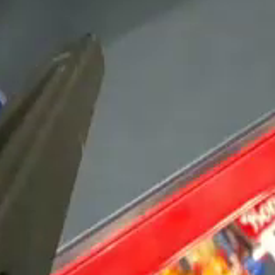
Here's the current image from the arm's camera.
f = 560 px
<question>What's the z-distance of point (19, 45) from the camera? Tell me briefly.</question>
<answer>Along the camera's viewing axis, point (19, 45) is 479 mm out.</answer>
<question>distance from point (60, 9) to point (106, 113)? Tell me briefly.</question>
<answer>The estimated distance from point (106, 113) to point (60, 9) is 131 mm.</answer>
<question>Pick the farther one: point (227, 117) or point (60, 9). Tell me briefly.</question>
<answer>Of the pair point (227, 117) and point (60, 9), the one farther out is point (60, 9).</answer>
